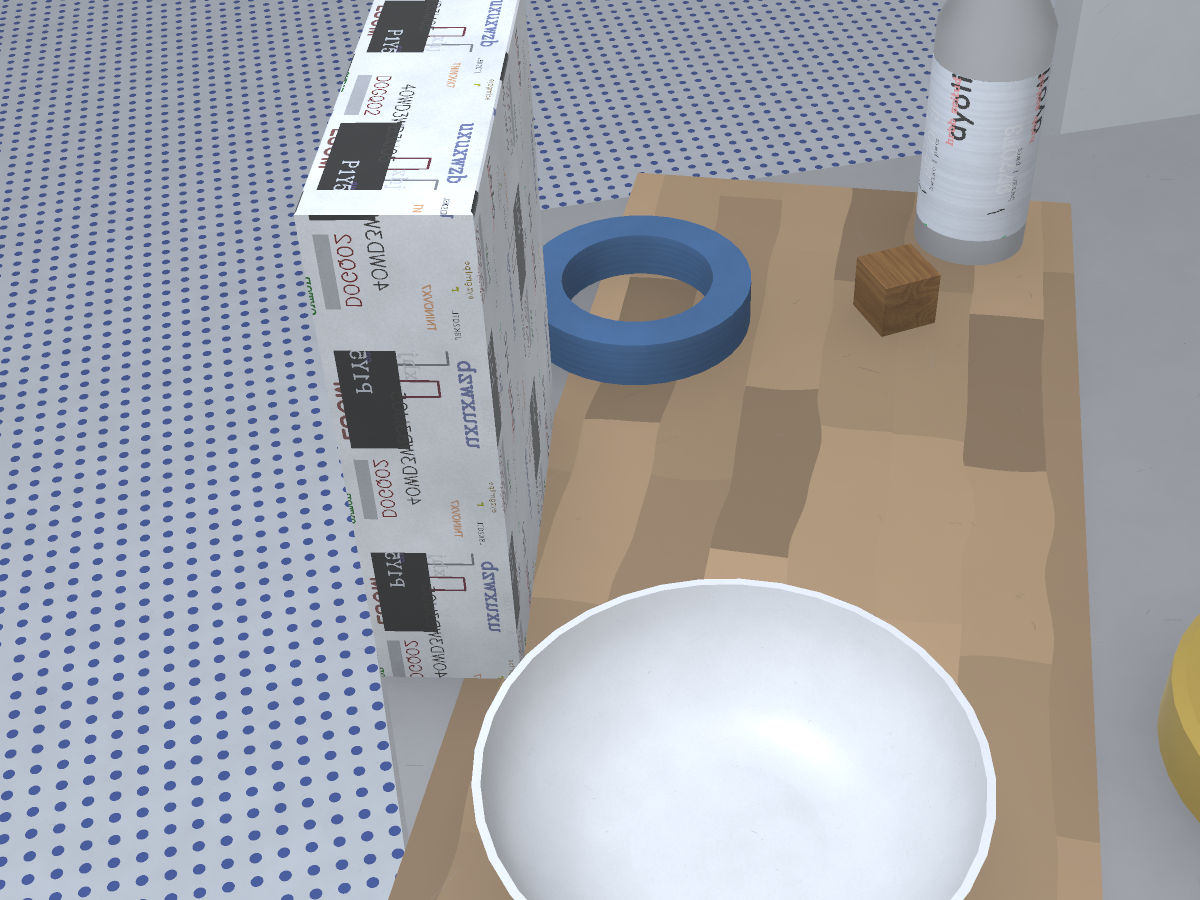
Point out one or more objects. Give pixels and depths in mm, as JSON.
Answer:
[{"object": "cube", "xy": [896, 289], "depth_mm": 773}]

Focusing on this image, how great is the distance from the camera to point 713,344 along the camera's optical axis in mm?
768

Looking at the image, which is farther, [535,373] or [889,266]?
[889,266]

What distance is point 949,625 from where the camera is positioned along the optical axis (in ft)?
2.107

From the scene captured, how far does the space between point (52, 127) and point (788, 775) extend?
2480mm

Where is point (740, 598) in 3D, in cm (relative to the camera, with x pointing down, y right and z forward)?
(5.6, 5.3, 59.8)

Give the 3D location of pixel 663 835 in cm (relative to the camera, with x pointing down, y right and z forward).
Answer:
(13.8, 2.3, 56.6)

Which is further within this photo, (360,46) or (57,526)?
(57,526)

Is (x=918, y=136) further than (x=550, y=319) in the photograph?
Yes

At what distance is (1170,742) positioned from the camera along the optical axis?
0.575 meters

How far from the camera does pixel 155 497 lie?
2003 millimetres

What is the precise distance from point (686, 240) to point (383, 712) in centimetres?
102.5

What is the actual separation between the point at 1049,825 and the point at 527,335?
0.890 ft

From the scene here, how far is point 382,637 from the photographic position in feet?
2.023

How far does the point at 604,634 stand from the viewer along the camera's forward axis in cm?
59.2

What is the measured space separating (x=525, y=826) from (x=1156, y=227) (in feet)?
1.687

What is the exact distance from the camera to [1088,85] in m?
2.069

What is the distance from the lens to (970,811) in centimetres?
52.9
